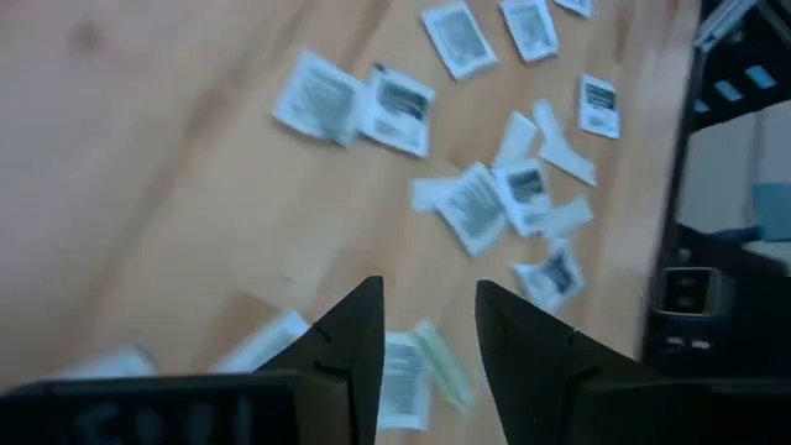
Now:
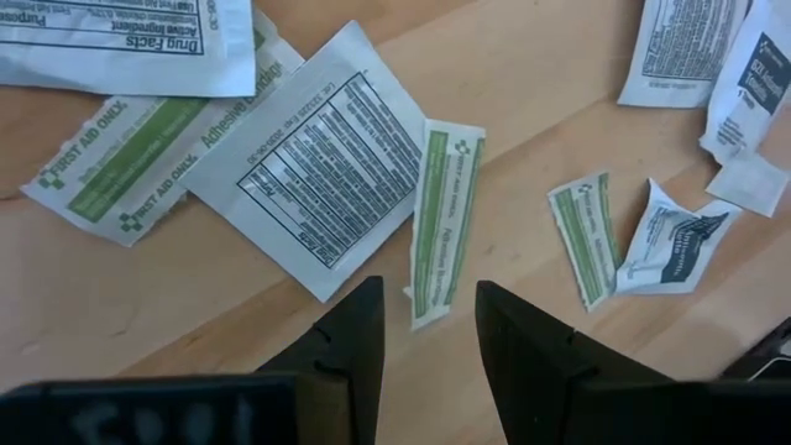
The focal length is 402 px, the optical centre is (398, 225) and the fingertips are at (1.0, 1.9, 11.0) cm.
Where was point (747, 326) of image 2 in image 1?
[638, 260]
